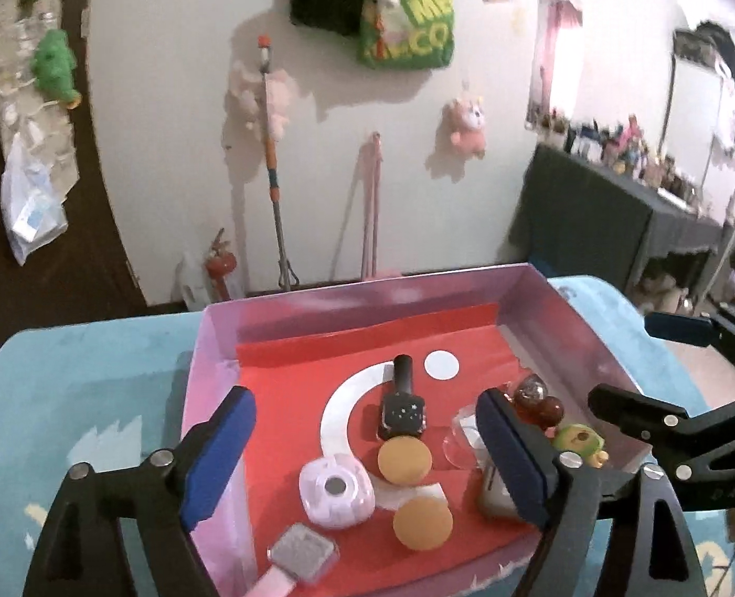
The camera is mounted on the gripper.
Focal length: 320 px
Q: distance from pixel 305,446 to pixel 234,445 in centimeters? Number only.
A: 14.5
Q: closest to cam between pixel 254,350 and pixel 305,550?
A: pixel 305,550
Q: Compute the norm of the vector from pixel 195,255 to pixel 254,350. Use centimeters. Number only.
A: 115.4
